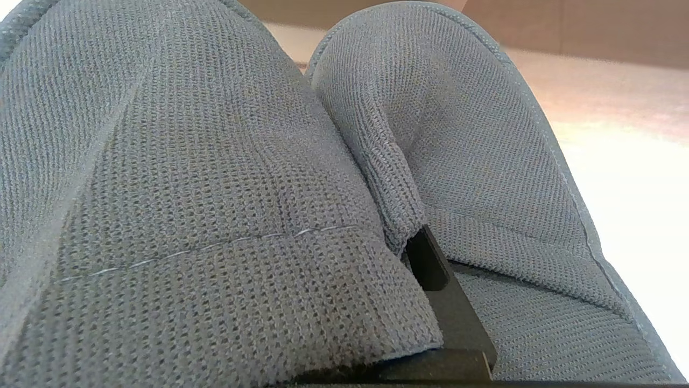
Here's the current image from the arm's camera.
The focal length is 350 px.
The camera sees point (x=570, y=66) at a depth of 28.3 in.
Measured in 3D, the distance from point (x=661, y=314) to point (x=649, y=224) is 6.6 in.
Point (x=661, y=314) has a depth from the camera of 25.3 in.
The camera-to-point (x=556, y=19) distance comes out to 28.8 in.
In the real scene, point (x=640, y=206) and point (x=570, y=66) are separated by 12.4 in, point to point.
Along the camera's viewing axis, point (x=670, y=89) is 28.2 in out.
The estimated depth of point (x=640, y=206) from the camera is 26.5 in.
